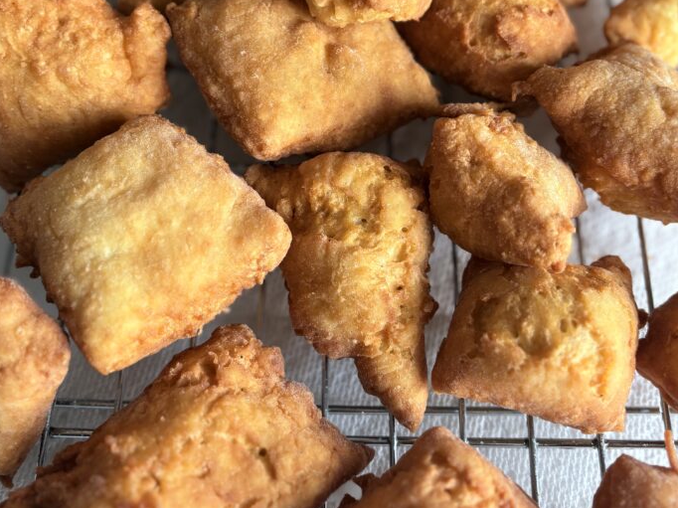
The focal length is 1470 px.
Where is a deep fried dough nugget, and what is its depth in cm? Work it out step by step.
Position in the image: (143, 241)
Edges: (17, 258), (282, 222)
Size in pixels = sqrt((282 - 17)^2 + (258 - 222)^2) = 267 px
Real size: about 6.0 cm
Distance = focal length * real size / size in pixels = 1470 * 6.0 / 267 = 33.0 cm
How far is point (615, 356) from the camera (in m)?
0.33
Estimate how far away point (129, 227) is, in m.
0.33
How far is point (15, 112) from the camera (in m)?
0.35
